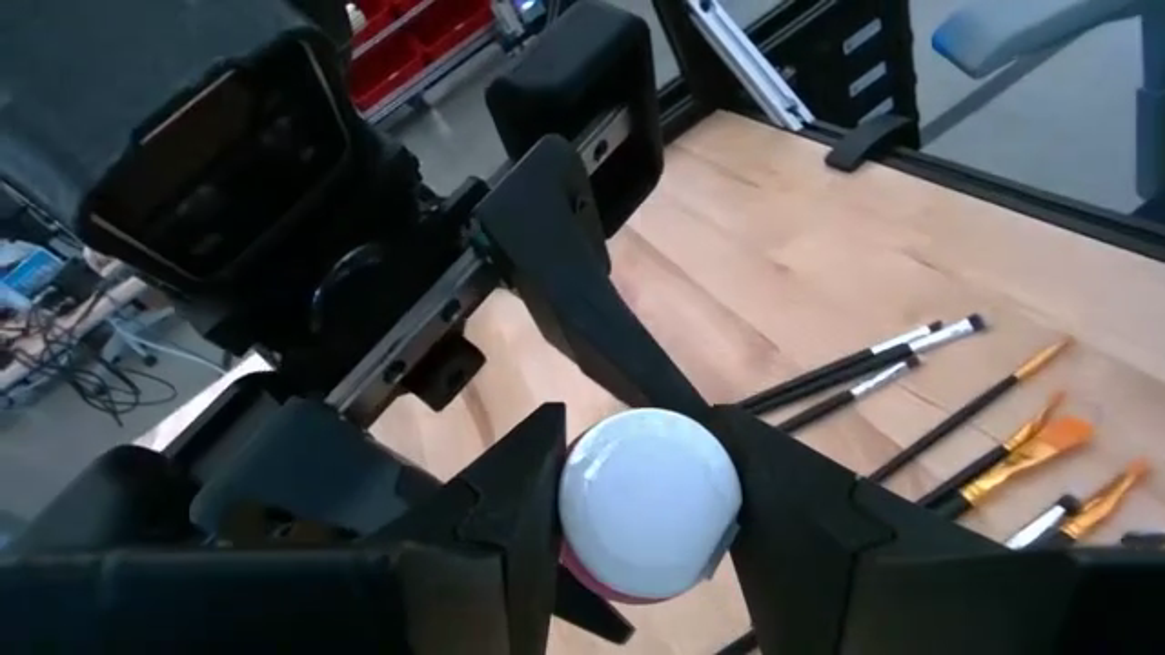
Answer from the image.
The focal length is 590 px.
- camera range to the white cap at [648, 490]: 85 mm
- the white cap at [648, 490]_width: 26 mm
